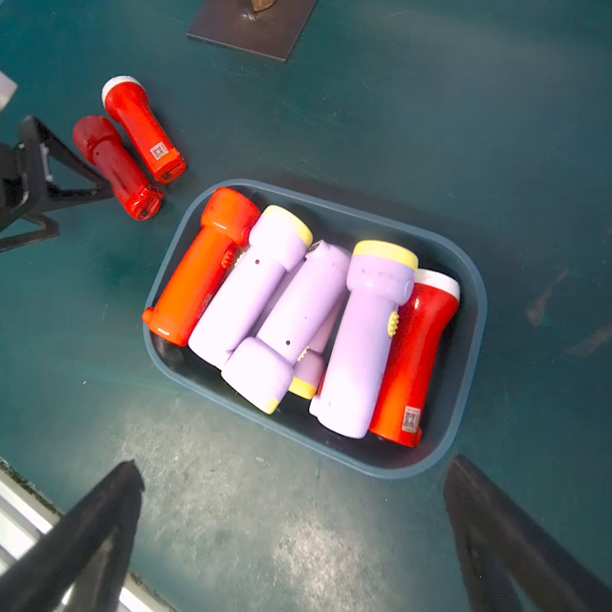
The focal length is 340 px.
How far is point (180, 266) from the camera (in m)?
0.28
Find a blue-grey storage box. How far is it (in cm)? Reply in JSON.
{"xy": [476, 319], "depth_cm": 23.9}
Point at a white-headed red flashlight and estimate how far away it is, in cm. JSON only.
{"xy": [418, 355], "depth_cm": 25.0}
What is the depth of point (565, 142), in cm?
32.6
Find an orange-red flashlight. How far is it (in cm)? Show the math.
Position in the image: (199, 271)
Endpoints: (161, 337), (243, 195)
Size in the image = sqrt((243 - 161)^2 + (337 - 195)^2) = 164 px
Physical size ≈ 12.2 cm
Distance from the camera = focal length * physical size / size in the image = 340 * 12.2 / 164 = 25.3 cm
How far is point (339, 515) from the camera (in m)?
0.28
